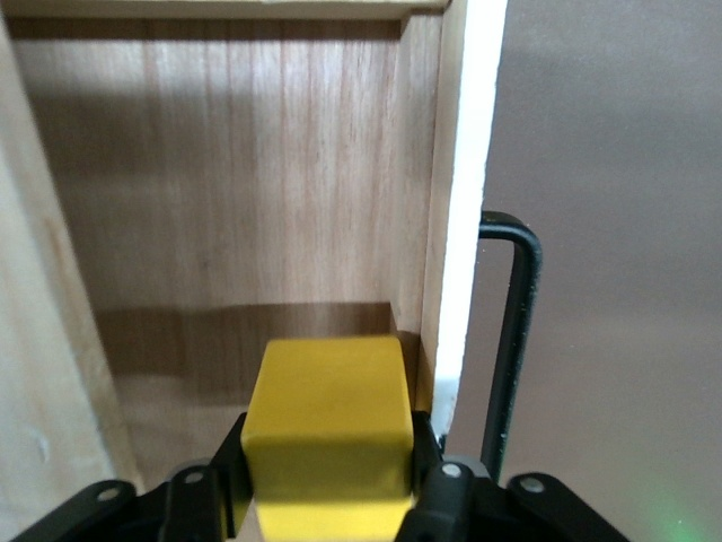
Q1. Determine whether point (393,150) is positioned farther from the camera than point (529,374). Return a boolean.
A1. false

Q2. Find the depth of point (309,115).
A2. 0.18 m

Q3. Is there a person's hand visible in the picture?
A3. No, there is no person's hand in view.

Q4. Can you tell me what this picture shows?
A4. A black gripper is holding a yellow block over an open wooden drawer or box that has a black handle on its outer side.

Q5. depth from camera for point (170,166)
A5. 0.18 m

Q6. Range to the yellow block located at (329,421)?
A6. 0.14 m

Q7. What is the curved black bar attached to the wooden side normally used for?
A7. Pulling or gripping, as a handle.

